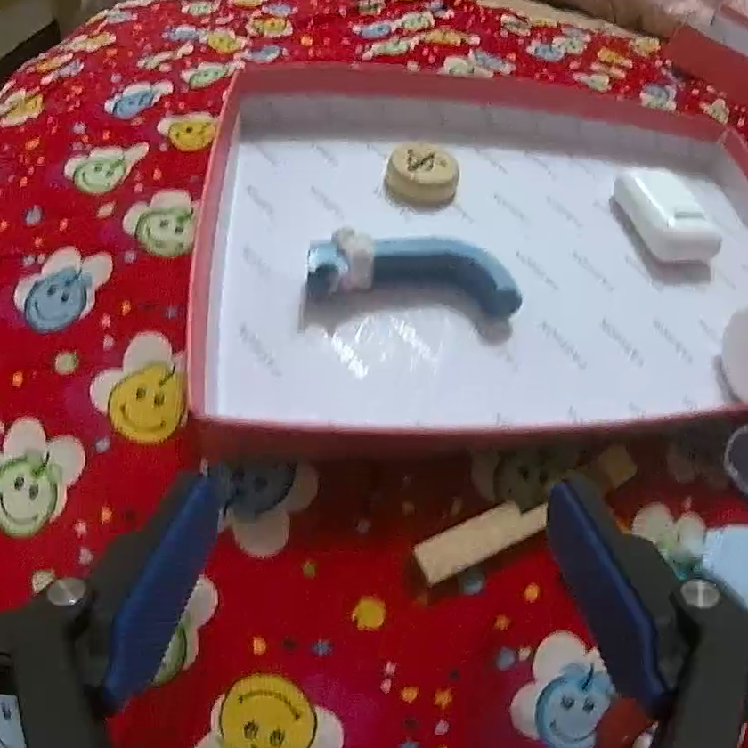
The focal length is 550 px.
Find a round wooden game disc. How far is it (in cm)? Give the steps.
Pixel: (425, 173)
Endpoints: (387, 166), (457, 181)
Size in pixels = sqrt((457 - 387)^2 + (181 - 166)^2) = 72 px
Physical size: about 2.9 cm
Depth = focal length * physical size / size in pixels = 550 * 2.9 / 72 = 22.2 cm
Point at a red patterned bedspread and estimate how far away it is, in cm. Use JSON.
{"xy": [28, 262], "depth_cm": 18.6}
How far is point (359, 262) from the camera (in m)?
0.178
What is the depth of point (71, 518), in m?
0.138
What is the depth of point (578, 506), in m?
0.101
